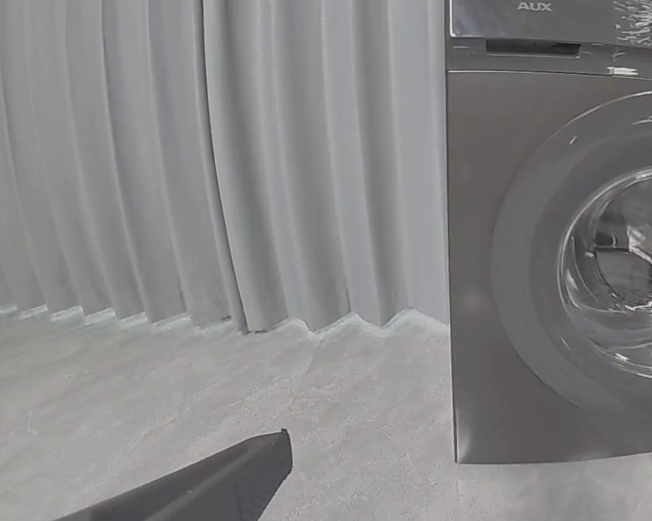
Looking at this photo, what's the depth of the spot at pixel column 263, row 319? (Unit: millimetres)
1306
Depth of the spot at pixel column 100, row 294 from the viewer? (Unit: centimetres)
153.1
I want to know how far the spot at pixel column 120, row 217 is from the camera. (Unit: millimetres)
1355
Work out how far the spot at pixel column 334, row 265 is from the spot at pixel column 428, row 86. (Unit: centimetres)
59.0
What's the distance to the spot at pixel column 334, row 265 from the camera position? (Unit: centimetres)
124.2
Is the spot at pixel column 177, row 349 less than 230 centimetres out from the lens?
yes
